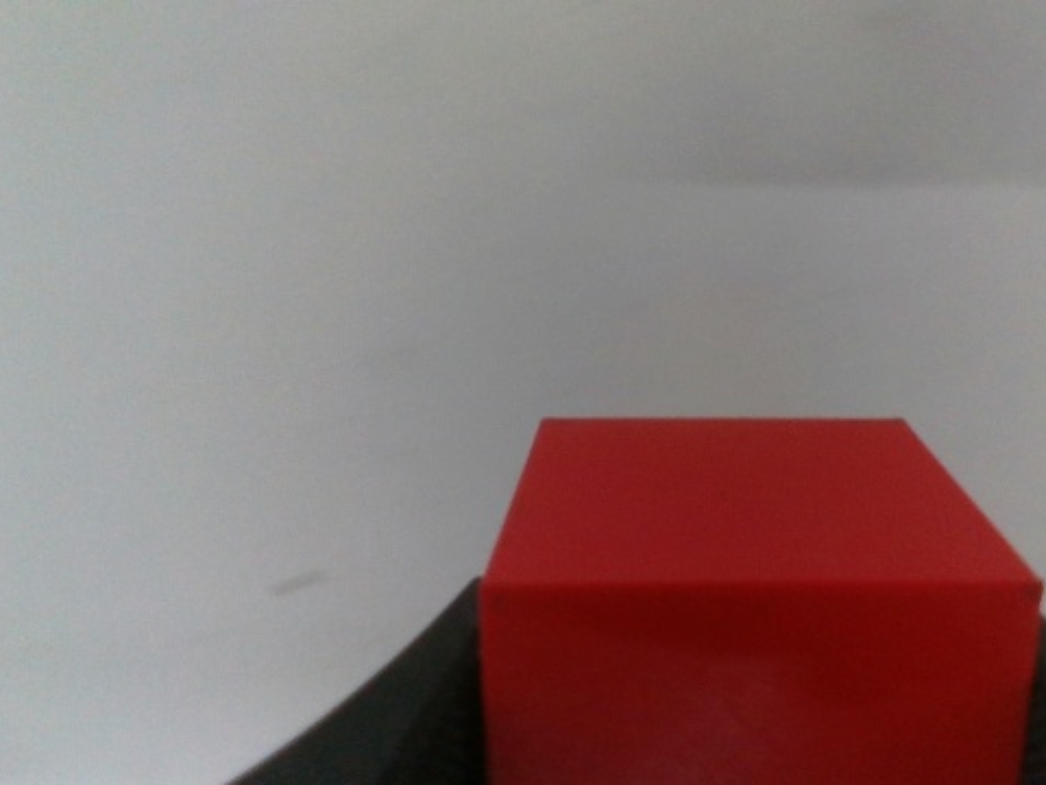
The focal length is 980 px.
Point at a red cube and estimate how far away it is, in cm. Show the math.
Location: (761, 596)
Endpoints: (480, 601), (1038, 601)
Span in the image = 1038 − 480 = 558 px
True span ≈ 5.1 cm
Distance = focal length × true span / span in the image = 980 × 5.1 / 558 = 9.0 cm
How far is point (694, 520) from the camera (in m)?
0.097
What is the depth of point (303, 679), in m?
0.227
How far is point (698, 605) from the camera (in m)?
0.084
